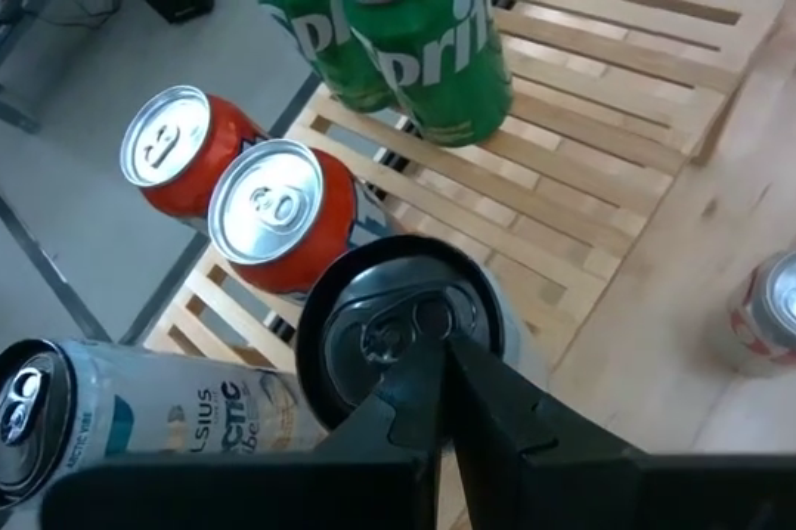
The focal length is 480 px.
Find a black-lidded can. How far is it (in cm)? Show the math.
Position in the image: (405, 293)
Edge pixels: (295, 347), (507, 301)
Size in pixels = √((507 − 295)² + (347 − 301)²) = 217 px
Actual size ≈ 5.5 cm
Distance from the camera = focal length × actual size / size in pixels = 480 × 5.5 / 217 = 12.2 cm
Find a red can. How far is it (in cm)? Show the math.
Position in the image: (297, 213)
Edge pixels: (232, 264), (349, 170)
Size in pixels = √((349 − 232)² + (264 − 170)²) = 150 px
Actual size ≈ 5.9 cm
Distance from the camera = focal length × actual size / size in pixels = 480 × 5.9 / 150 = 18.9 cm
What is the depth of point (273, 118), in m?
1.77
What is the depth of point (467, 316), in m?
0.12
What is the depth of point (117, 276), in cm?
183.5
